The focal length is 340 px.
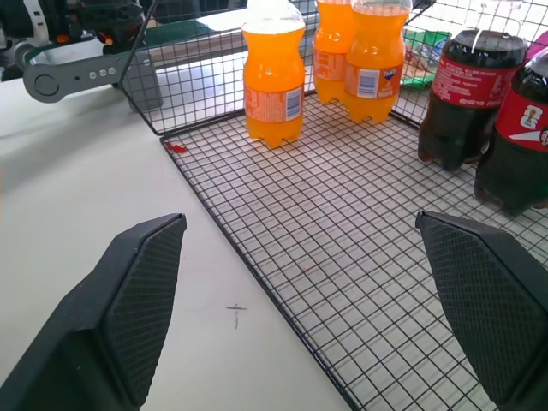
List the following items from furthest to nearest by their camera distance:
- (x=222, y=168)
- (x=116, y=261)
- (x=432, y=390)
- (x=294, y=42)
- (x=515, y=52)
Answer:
(x=222, y=168) > (x=294, y=42) > (x=515, y=52) > (x=432, y=390) > (x=116, y=261)

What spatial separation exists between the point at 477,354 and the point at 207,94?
1.512 feet

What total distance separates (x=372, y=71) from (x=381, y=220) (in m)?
0.168

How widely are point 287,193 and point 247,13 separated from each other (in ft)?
0.554

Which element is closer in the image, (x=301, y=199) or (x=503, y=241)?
(x=503, y=241)

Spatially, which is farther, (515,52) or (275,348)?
(515,52)

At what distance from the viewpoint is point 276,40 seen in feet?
0.994

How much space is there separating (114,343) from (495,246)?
78 mm

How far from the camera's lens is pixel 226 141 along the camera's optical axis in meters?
0.402

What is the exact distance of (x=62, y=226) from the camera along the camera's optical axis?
1.000ft

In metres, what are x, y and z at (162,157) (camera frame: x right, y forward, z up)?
(-0.121, 0.380, 0.054)

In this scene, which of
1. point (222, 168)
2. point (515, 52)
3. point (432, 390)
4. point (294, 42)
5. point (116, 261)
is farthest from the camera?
point (222, 168)

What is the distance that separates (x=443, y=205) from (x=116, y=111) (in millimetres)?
424

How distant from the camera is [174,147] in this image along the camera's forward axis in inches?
15.19

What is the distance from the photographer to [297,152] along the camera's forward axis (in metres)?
0.377

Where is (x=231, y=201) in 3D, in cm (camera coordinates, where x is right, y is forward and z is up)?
(-3.6, 32.2, 0.3)

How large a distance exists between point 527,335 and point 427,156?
12.13 inches

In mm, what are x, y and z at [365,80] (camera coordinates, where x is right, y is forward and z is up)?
(104, 366, 135)

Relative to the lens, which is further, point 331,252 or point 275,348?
point 331,252

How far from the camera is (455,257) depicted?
8.2 centimetres

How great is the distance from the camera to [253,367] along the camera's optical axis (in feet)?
0.679

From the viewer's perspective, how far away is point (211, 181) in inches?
13.61

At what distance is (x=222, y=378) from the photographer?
20.2cm
